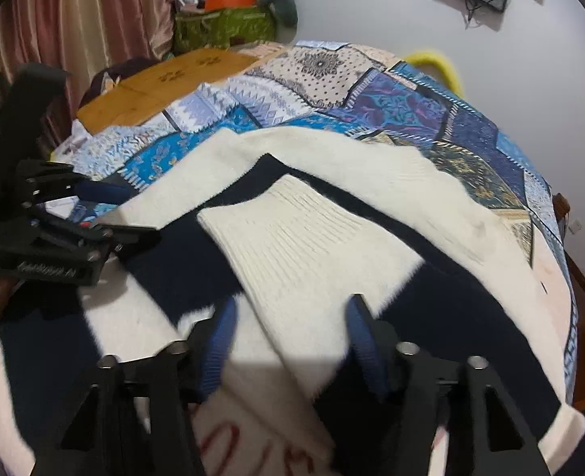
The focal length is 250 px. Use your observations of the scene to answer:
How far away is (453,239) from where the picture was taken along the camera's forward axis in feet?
0.476

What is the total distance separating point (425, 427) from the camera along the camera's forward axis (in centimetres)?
3.9

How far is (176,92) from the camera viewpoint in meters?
0.456

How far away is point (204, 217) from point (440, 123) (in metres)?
0.475

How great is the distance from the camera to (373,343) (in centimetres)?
7.9

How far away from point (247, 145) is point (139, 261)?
0.130 meters

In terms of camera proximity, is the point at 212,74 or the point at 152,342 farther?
the point at 212,74

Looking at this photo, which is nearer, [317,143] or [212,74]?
[317,143]

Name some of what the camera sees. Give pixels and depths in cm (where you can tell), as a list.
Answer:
- yellow headboard rail (439, 59): 84.9 cm
- pink curtain (76, 25)

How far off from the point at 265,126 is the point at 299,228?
30.8cm

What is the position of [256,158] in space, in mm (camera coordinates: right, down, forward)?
(-29, -64, 191)

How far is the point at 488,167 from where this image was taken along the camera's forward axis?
0.247 m

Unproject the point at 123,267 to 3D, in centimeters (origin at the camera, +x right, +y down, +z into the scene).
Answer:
(-10.0, 1.7, 12.2)

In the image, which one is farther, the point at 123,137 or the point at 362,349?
the point at 123,137

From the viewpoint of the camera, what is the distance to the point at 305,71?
0.462 metres

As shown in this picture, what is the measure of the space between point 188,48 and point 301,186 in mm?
1624

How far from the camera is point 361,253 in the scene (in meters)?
0.133

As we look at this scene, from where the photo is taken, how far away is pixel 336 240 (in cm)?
14.0
